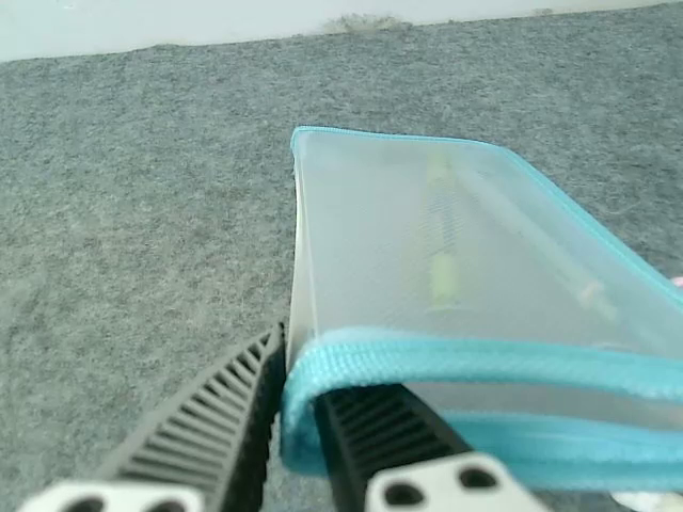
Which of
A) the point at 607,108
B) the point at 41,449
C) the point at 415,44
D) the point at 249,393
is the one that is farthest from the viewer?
the point at 415,44

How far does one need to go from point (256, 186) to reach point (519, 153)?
0.16 metres

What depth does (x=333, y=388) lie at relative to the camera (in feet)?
0.34

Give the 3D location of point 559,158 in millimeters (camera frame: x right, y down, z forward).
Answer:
(128, -58, 283)

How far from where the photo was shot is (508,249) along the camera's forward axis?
227 mm

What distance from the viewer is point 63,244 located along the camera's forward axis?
0.25 m

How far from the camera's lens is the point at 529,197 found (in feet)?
0.82

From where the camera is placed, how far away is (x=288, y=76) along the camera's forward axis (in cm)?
34.4

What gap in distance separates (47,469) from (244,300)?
0.10 m

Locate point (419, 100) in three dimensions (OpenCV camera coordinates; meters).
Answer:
(0.053, -0.105, 0.323)

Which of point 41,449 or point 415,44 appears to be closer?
point 41,449

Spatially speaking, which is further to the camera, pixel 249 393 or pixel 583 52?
pixel 583 52

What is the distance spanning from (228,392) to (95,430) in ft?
0.43

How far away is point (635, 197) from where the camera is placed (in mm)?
261

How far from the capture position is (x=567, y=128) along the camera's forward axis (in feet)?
0.98

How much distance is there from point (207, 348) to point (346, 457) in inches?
5.62

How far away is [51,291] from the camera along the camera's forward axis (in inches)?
9.31

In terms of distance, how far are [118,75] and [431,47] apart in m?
0.23

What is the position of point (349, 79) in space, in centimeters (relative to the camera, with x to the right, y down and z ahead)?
(0.7, -12.6, 34.0)

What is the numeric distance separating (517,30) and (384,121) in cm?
15.0

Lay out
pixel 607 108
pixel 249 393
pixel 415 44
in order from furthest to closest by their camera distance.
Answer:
pixel 415 44 > pixel 607 108 > pixel 249 393

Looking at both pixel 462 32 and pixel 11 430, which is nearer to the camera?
pixel 11 430

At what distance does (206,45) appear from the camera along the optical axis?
371 mm
